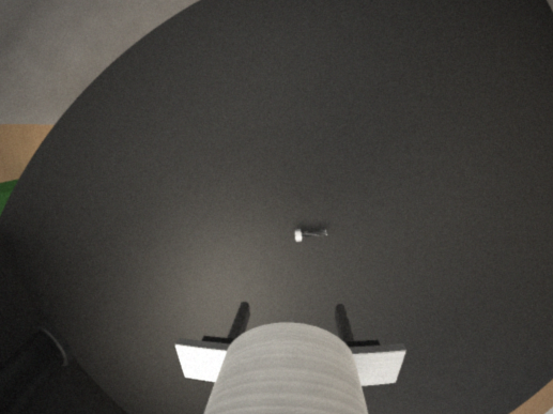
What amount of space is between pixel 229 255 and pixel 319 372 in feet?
0.621

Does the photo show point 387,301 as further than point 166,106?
Yes

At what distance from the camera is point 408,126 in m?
0.211

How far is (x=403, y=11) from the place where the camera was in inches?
7.40

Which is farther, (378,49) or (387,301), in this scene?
(387,301)

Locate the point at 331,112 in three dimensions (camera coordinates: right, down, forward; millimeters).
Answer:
(47, -85, 215)

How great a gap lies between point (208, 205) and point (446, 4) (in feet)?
1.129

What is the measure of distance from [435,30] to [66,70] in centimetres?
66.0

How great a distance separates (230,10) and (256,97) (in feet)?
0.341

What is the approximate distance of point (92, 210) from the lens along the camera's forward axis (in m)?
0.248

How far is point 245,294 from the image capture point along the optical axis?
0.827 feet

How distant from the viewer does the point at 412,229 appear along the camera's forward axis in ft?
0.749

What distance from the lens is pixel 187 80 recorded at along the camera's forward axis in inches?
8.56

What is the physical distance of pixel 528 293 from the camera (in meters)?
0.229

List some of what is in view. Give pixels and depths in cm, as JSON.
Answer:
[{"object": "bolt", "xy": [308, 234], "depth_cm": 22.8}]

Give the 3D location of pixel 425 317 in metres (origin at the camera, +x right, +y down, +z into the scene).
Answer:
(0.175, 0.126, 0.245)

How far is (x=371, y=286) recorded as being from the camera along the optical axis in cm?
24.2
